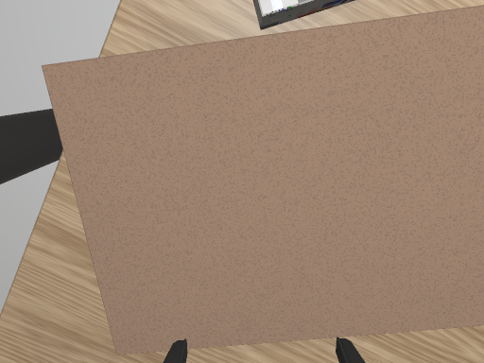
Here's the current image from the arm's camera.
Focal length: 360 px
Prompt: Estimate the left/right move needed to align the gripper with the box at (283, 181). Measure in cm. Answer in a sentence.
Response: Seen from the wrist camera, the box at (283, 181) is offset from the fingertips by 1.8 cm right.

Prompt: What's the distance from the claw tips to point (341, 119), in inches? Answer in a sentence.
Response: From the fingertips, the distance to point (341, 119) comes to 5.2 in.

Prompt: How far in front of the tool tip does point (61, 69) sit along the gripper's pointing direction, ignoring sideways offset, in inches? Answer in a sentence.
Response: The forward offset of point (61, 69) from the gripper's fingertips along the tool axis is 4.4 in.

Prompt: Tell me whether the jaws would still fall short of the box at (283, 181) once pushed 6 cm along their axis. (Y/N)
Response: Y

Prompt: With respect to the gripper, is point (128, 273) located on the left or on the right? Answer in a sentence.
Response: For alignment with point (128, 273), the direction of travel is left.

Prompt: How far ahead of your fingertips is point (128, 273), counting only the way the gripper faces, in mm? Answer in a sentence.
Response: Point (128, 273) lies ahead of the gripper tips, along the gripper axis, by 113 mm.

